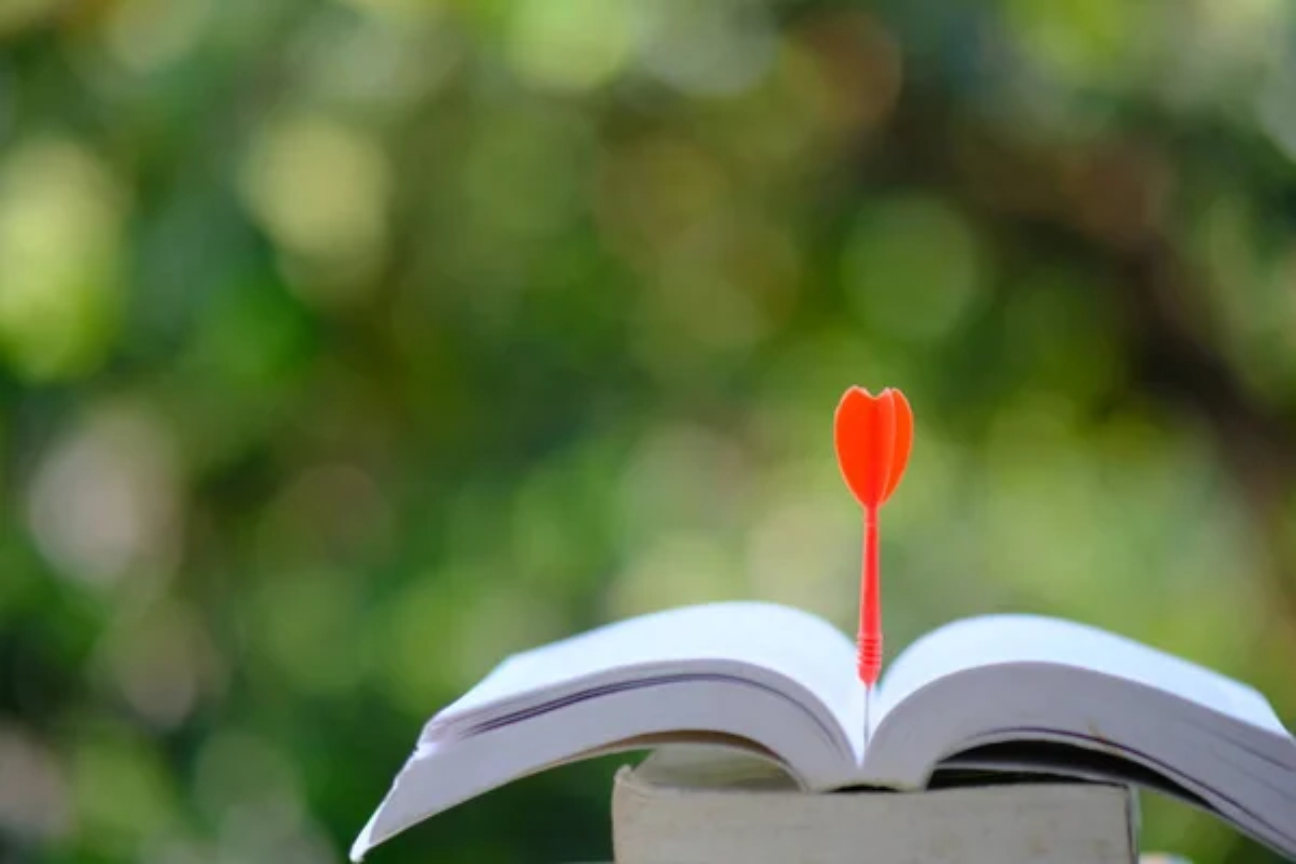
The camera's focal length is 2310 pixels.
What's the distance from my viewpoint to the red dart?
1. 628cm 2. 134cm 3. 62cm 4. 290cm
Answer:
3
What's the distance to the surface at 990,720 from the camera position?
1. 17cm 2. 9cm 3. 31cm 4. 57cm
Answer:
4
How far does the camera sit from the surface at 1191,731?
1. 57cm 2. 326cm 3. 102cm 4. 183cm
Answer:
1
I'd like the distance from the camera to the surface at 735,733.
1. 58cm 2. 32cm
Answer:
1
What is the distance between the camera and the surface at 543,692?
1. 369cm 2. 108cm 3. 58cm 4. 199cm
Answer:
3
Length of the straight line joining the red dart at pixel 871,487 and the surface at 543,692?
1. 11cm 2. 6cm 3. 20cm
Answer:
1
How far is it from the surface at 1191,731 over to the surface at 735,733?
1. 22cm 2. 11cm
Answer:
2
